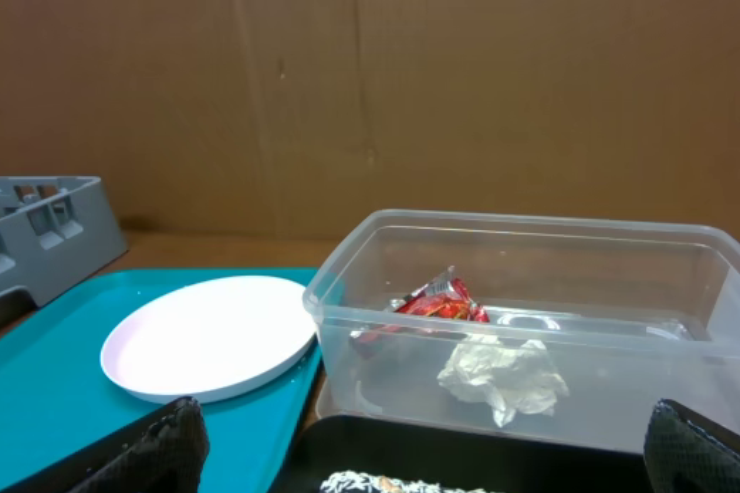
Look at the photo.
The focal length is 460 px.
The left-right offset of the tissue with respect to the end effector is 1.9 in to the right.
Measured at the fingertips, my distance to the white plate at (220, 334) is 15.4 in.
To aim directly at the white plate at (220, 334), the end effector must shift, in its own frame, down.
